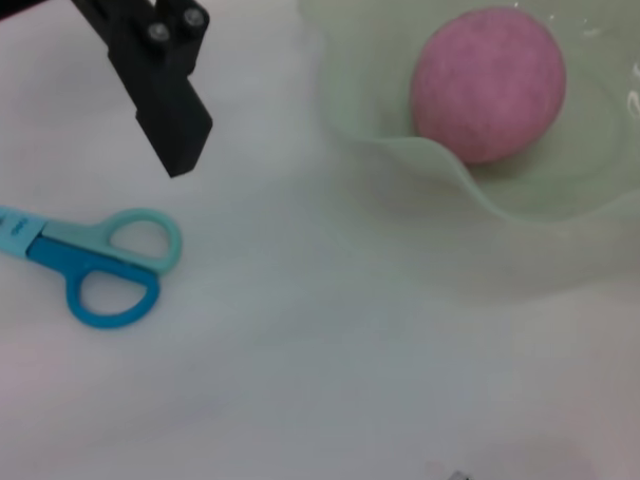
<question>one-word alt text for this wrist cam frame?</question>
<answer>Tabletop</answer>
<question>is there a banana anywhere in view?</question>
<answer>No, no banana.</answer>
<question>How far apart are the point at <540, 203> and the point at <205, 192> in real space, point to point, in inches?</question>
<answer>Approximately 5.8 in.</answer>
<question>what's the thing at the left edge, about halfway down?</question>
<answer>It's a pair of blue and teal scissors.</answer>
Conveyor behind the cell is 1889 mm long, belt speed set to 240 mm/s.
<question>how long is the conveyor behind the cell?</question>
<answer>1889 mm</answer>
